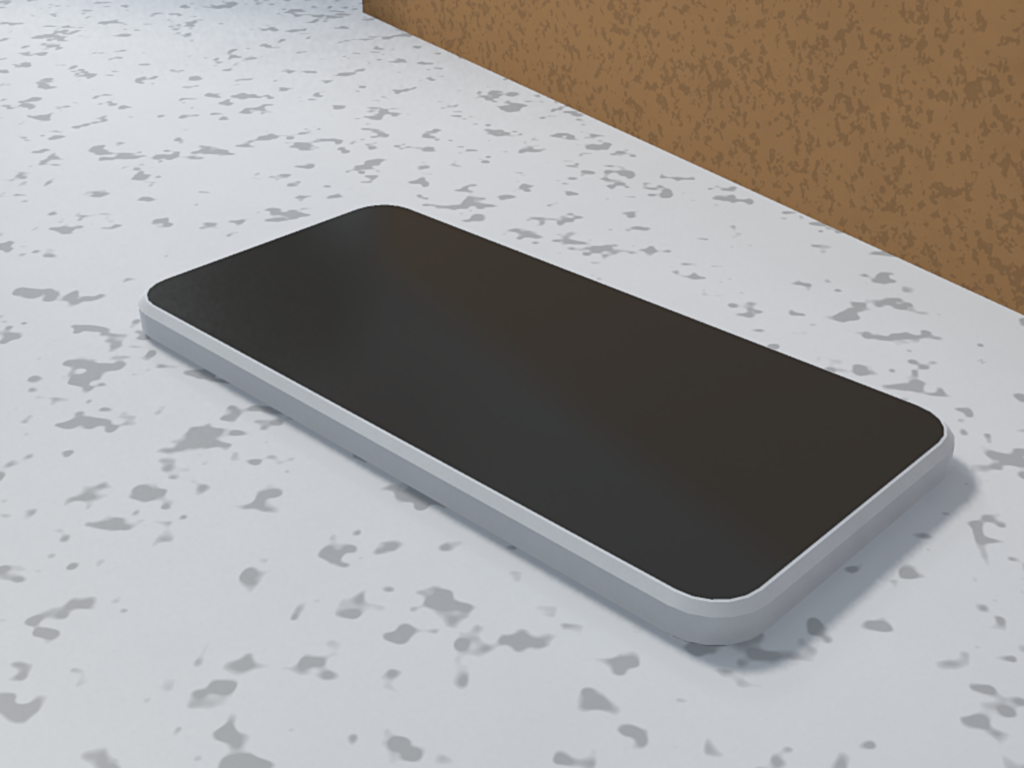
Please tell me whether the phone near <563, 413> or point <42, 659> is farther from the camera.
phone near <563, 413>
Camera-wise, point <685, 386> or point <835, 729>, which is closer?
point <835, 729>
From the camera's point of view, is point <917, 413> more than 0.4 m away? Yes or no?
No
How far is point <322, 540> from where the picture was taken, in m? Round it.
0.21
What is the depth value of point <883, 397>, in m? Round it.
0.23
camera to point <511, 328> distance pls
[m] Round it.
0.25
